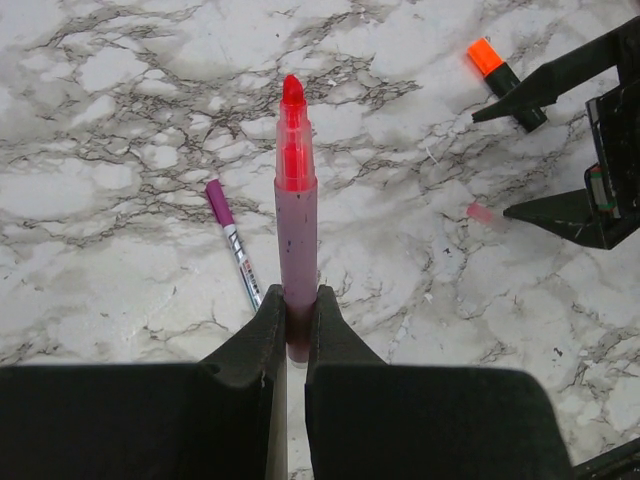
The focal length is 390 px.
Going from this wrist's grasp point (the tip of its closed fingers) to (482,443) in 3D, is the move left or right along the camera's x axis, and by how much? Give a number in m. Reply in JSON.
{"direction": "right", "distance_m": 0.019}

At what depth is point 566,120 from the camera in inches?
16.27

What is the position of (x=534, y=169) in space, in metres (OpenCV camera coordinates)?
(0.214, -0.076, 0.395)

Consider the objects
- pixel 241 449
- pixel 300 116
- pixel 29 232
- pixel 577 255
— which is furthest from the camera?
pixel 577 255

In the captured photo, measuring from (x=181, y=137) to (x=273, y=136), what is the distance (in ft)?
0.27

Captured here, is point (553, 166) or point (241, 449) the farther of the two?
point (553, 166)

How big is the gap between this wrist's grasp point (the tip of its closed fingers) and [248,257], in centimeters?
19.4

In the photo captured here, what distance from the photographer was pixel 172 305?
31.7 centimetres

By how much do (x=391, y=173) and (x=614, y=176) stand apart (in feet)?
0.57

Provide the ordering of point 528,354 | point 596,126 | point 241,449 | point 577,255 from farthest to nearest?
point 577,255 > point 528,354 > point 596,126 > point 241,449

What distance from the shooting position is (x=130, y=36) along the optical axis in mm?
361

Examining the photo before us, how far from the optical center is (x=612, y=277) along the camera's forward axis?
38.2 cm

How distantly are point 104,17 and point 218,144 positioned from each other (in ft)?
0.54

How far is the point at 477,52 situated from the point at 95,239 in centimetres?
40.3

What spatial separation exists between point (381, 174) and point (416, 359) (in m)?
0.17

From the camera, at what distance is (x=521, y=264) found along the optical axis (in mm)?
370

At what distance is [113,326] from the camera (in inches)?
12.09

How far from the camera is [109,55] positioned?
0.35m

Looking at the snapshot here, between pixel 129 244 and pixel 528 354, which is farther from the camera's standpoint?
pixel 528 354

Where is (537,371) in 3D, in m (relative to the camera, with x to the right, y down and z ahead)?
(0.193, 0.114, 0.351)

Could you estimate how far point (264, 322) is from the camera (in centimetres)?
10.4

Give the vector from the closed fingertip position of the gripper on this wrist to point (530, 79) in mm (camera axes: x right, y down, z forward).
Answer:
(142, -127, 104)

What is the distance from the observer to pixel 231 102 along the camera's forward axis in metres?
0.36

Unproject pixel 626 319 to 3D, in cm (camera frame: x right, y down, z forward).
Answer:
(29.3, 7.2, 37.4)

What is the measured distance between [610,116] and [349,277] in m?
0.21

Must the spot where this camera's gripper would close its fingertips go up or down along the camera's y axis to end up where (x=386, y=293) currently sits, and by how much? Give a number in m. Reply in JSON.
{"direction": "down", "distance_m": 0.024}

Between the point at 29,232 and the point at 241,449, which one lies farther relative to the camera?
the point at 29,232
